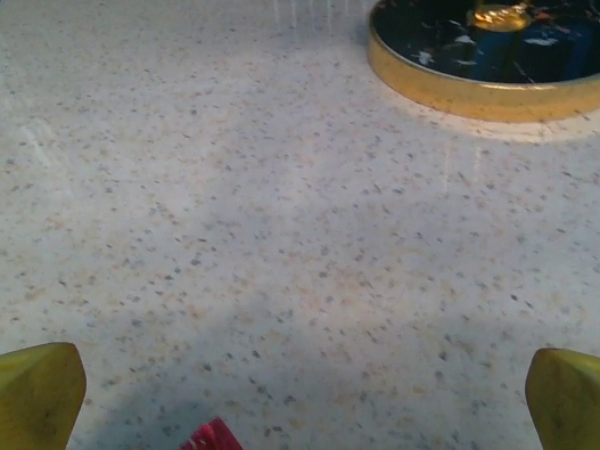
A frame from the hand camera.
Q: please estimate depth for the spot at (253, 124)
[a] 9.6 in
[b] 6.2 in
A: a
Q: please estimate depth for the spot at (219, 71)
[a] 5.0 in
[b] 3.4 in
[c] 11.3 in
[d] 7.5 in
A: c
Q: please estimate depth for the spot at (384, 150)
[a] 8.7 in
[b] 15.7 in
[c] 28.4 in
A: a
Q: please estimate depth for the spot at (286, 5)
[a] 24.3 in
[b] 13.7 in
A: b
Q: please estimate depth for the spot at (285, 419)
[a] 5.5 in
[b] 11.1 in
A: a
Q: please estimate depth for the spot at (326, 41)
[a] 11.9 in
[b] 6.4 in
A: a
